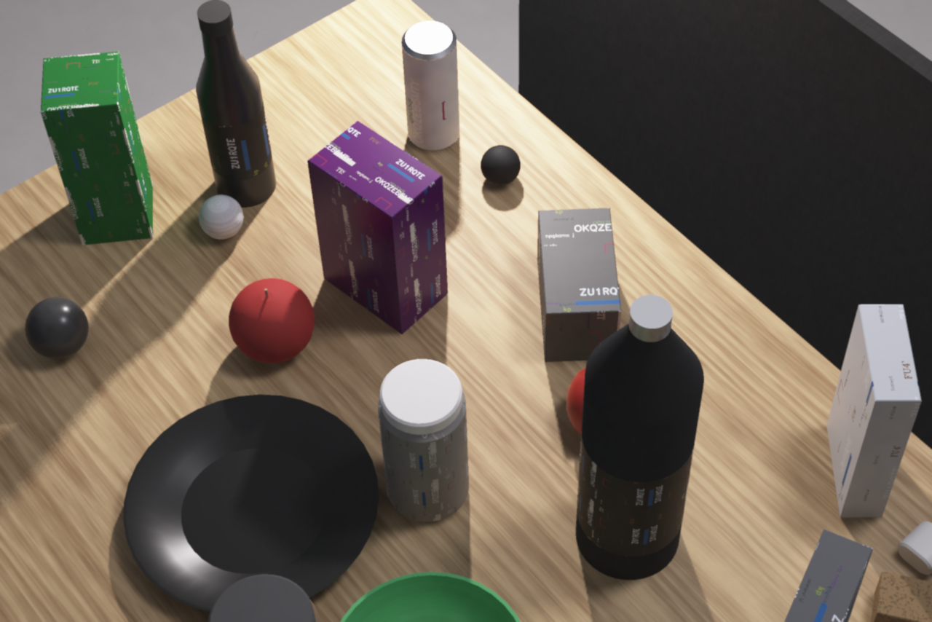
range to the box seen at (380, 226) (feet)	5
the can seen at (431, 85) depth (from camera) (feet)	5
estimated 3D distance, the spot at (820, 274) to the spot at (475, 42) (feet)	4
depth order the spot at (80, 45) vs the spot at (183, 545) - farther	spot at (80, 45)
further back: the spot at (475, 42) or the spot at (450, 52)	spot at (475, 42)
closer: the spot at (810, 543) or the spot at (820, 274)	spot at (810, 543)
